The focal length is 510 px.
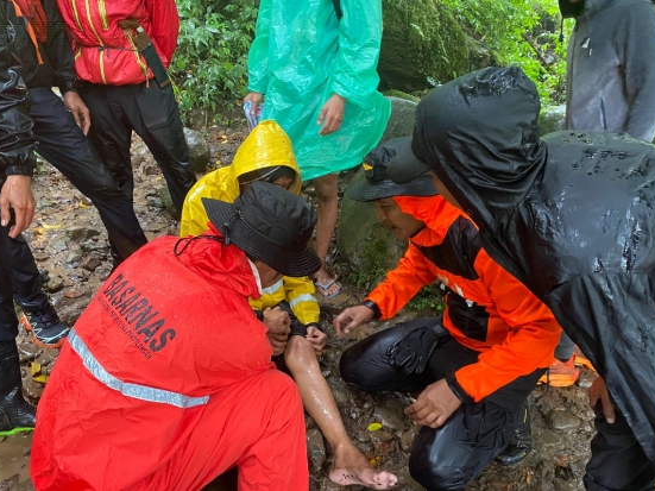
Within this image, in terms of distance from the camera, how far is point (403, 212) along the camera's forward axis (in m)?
2.49

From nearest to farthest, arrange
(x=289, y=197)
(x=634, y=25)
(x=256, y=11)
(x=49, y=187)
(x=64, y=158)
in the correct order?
(x=289, y=197), (x=634, y=25), (x=64, y=158), (x=49, y=187), (x=256, y=11)

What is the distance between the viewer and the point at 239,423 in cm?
218

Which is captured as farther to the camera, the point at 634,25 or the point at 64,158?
the point at 64,158

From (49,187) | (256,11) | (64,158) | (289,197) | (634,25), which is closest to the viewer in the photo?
(289,197)

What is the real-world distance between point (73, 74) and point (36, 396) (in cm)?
202

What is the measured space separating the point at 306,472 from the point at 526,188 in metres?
1.60

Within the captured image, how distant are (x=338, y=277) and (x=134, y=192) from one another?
2629mm

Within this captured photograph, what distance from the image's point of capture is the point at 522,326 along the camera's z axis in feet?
7.51

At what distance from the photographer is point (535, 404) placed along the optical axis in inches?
125

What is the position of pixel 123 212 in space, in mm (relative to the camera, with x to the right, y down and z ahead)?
(-1383, -225, 3497)

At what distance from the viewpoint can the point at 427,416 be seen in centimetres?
247

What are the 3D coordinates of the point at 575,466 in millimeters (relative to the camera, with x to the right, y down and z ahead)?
(1342, 1194, 2765)

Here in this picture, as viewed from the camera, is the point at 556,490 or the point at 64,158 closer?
the point at 556,490

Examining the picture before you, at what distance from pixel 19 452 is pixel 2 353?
547 mm

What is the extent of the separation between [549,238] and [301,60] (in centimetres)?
242

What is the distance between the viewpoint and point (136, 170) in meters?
5.96

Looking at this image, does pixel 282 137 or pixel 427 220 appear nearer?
pixel 427 220

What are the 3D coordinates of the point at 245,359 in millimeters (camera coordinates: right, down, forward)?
(-333, 464, 2095)

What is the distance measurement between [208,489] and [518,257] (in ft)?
6.28

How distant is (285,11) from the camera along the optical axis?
10.8 feet

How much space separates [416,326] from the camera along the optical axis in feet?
10.3

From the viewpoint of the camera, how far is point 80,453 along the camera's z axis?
1.87 m
